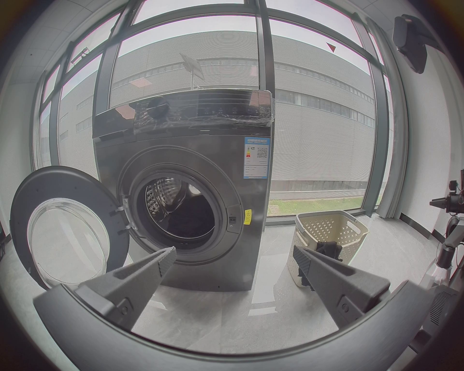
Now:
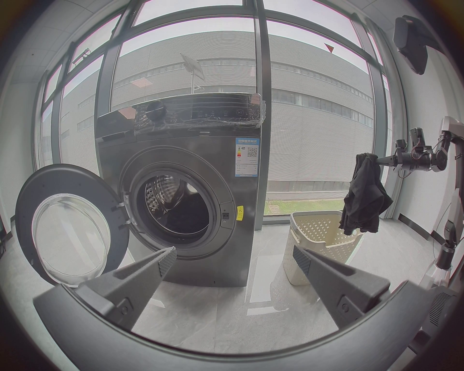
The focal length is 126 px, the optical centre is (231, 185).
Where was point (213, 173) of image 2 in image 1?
[220, 175]
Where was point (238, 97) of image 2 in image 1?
[248, 94]
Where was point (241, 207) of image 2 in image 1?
[249, 211]
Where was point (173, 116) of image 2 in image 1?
[176, 113]
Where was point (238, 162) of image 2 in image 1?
[247, 163]
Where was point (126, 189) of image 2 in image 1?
[125, 192]
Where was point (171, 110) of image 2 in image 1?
[175, 106]
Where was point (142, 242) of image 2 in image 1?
[143, 247]
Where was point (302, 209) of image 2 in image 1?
[304, 209]
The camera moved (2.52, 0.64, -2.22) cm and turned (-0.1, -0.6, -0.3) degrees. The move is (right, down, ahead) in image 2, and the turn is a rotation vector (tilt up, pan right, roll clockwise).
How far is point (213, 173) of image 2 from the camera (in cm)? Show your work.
Same point in image 1: (220, 175)
Lens distortion: small
With the camera's turn undone = (220, 175) rotated by (0.1, 0.6, 0.3) degrees = (221, 175)
Disparity in x = 221 - 213 = 8 px, too small to triangulate
Depth by eye ≈ 36.3 cm
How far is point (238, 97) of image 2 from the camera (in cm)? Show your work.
Same point in image 1: (248, 94)
Lens distortion: too large to triangulate
Depth by eye ≈ 29.8 cm
